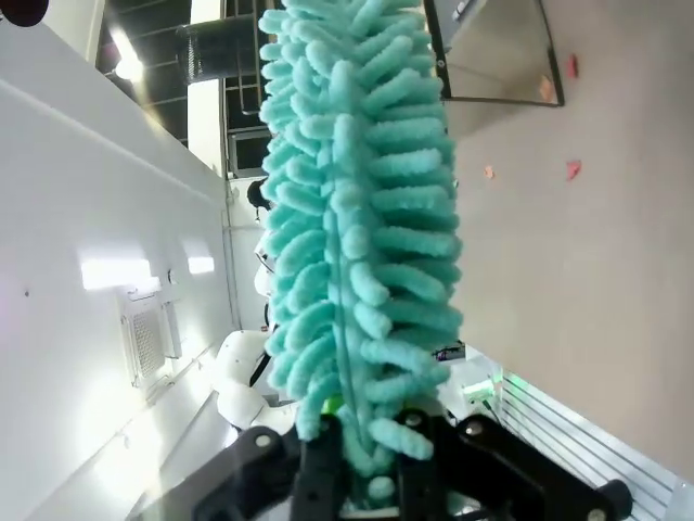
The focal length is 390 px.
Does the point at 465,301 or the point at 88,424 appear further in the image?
the point at 88,424

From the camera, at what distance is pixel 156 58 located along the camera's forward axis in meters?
4.824

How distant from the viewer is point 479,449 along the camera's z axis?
100 mm

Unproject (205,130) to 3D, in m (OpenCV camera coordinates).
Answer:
(-2.103, -2.030, 5.286)

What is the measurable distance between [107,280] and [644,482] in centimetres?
290.9

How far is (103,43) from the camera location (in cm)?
413.5

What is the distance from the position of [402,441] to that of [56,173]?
253.3 cm

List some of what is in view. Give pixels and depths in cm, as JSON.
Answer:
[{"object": "duster", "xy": [358, 216], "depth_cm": 11.4}]

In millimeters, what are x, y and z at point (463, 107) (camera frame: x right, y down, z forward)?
(214, -296, 660)

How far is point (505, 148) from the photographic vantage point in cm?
54.2

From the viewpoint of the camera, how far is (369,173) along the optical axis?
0.117 metres

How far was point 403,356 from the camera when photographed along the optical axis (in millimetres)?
109

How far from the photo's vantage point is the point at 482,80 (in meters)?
0.569

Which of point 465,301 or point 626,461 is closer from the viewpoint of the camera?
point 626,461

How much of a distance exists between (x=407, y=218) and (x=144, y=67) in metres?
6.388

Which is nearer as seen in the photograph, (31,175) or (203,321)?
(31,175)

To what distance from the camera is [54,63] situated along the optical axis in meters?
1.604

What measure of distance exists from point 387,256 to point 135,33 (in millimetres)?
6619
